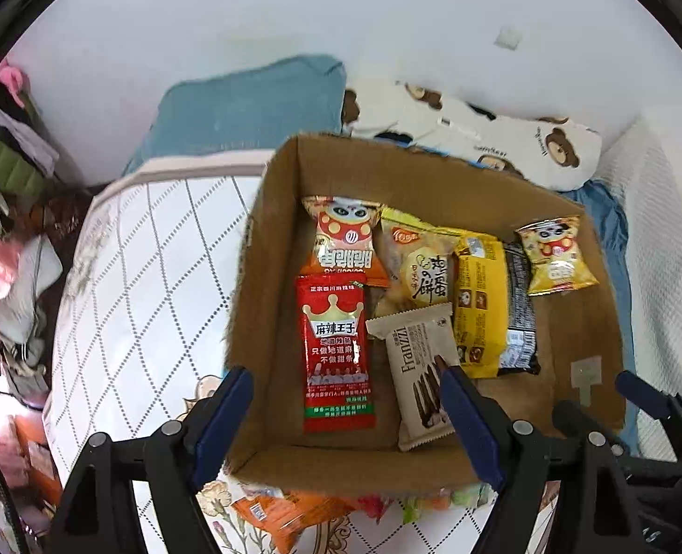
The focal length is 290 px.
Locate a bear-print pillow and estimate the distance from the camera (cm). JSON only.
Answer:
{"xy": [507, 136], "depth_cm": 77.9}

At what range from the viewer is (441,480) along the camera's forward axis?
5.20 inches

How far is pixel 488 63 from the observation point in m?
0.67

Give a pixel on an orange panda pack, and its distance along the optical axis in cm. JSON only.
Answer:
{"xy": [346, 244], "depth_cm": 24.7}

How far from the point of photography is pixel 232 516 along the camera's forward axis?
7.73 inches

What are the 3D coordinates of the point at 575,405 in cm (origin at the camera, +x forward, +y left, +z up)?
(9.6, -11.7, -6.3)

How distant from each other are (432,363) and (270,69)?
3.317 feet

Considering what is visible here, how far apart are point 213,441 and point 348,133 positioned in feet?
2.85

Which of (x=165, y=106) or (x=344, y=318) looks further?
(x=165, y=106)

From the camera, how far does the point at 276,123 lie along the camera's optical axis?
78.6 cm

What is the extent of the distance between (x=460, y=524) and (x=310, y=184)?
389 mm

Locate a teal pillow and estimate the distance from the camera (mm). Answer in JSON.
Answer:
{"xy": [250, 108], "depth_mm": 788}

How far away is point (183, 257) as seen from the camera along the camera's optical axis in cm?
27.4

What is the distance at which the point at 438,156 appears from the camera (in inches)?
8.72

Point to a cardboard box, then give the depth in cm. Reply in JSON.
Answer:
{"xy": [577, 338], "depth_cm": 23.5}

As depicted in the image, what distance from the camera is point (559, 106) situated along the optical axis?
711mm

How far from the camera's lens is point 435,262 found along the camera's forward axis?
0.811ft

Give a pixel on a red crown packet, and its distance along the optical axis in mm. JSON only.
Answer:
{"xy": [336, 352], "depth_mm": 230}

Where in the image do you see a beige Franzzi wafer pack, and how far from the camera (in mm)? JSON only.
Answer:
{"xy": [420, 371], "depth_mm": 218}

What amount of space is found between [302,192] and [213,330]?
15.8 centimetres

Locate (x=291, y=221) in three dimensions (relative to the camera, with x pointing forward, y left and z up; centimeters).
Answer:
(25.9, 4.6, 5.1)

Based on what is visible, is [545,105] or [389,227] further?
[545,105]
